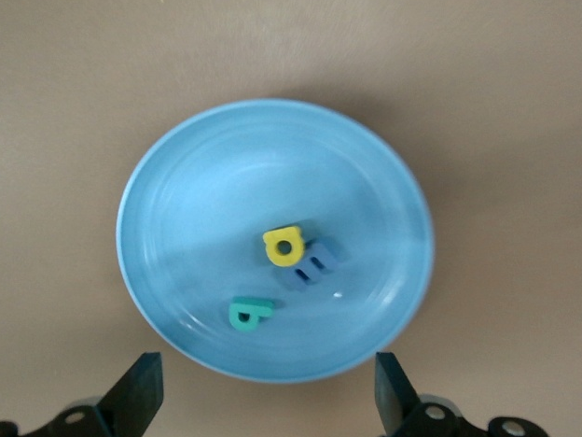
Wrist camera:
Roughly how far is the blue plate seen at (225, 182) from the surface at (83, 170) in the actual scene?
approximately 9.3 cm
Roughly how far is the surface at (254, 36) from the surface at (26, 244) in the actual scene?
approximately 21.1 cm
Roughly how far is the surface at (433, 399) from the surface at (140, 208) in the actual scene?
approximately 26.7 cm
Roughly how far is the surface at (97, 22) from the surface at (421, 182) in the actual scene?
approximately 21.2 cm
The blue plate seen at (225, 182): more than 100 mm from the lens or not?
yes
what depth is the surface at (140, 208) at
approximately 22.6 cm
